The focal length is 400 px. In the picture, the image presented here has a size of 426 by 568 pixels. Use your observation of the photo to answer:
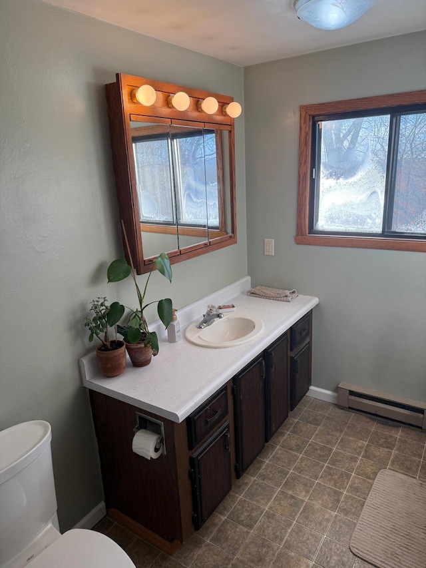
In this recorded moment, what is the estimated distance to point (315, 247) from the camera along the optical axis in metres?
2.63

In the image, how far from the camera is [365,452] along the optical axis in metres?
2.33

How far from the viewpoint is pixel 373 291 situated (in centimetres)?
249

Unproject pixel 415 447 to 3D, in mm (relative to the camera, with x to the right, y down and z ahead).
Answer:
(1179, 952, 2340)

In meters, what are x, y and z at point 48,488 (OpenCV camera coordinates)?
(-0.60, 0.75, 1.48)

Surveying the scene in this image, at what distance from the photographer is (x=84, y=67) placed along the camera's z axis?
163 cm

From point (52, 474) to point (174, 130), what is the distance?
5.28 ft

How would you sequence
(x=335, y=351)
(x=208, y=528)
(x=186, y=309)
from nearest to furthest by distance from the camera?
1. (x=208, y=528)
2. (x=186, y=309)
3. (x=335, y=351)

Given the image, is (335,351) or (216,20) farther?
(335,351)

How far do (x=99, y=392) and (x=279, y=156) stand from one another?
5.97ft

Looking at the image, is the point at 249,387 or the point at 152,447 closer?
the point at 152,447

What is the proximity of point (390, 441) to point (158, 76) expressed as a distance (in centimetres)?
241

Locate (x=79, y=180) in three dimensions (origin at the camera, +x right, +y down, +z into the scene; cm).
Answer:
(-56, -43, 168)

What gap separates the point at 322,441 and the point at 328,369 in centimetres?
53

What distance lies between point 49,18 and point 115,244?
2.95ft

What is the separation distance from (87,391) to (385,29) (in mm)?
2266

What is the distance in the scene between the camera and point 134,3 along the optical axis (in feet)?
4.96

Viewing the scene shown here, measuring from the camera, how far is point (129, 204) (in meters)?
1.80

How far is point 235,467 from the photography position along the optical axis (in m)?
2.06

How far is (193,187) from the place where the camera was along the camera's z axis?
2.20m

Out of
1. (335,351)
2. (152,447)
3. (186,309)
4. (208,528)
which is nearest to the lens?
(152,447)

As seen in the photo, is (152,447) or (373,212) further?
(373,212)

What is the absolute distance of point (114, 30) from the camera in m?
1.72
